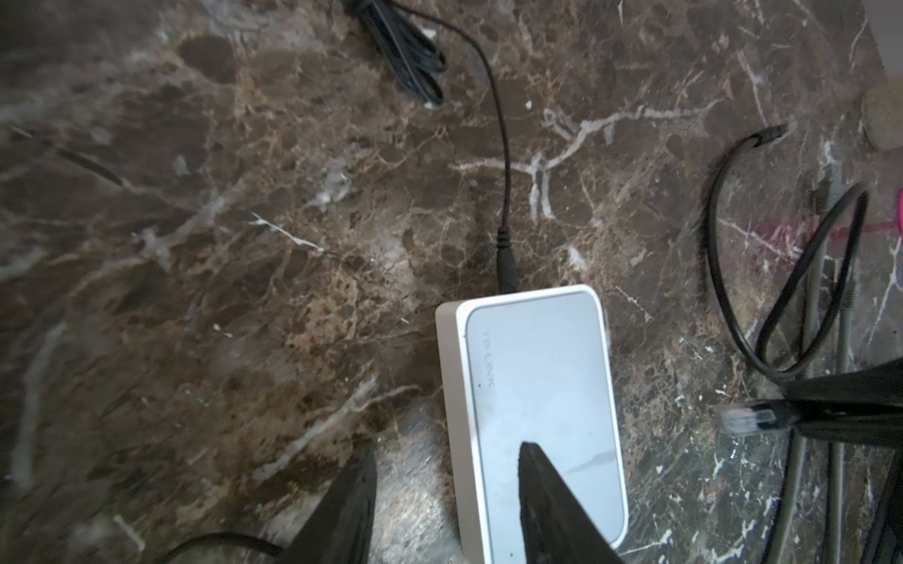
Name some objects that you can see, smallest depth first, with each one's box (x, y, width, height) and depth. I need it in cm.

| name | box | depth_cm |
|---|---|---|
| black power cable | [157, 533, 126, 31] | 10.2 |
| black power cable | [344, 0, 175, 294] | 13.1 |

